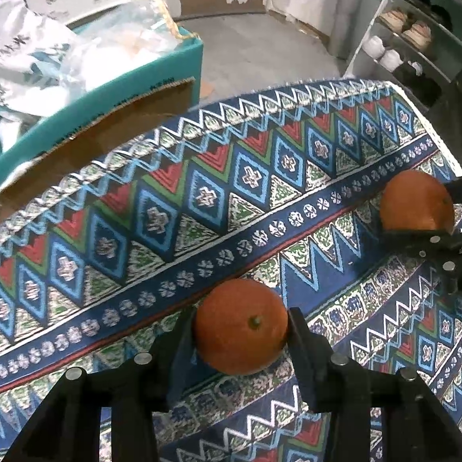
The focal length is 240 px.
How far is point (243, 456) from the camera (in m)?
0.12
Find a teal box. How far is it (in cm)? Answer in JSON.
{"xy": [182, 63], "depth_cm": 24.2}
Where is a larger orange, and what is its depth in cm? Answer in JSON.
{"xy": [240, 328], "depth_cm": 9.0}
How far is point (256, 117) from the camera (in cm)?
16.6
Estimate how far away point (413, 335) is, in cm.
15.7
